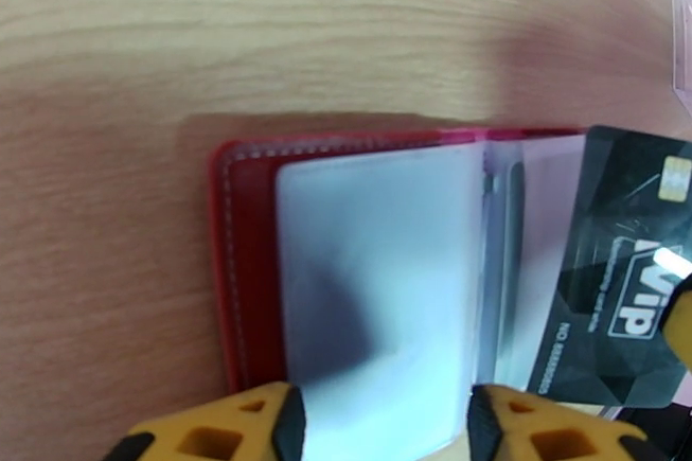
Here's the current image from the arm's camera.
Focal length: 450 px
1. move needed by the fingertips to reach the dark VIP card at pixel x=660, y=200, gripper frame
Measure in mm. Answer in a sentence.
Getting the fingertips onto the dark VIP card at pixel x=660, y=200 requires moving 71 mm right, 36 mm up and 27 mm forward.
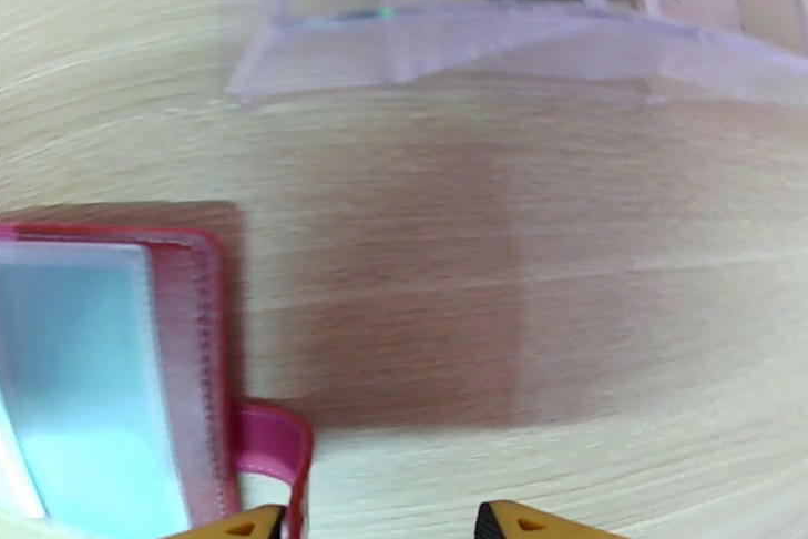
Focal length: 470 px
2. move needed by the fingertips to reach the card holder at pixel x=77, y=406, gripper frame
Measure in mm. Answer in a sentence.
Getting the fingertips onto the card holder at pixel x=77, y=406 requires moving 84 mm left, 11 mm up and 19 mm forward.
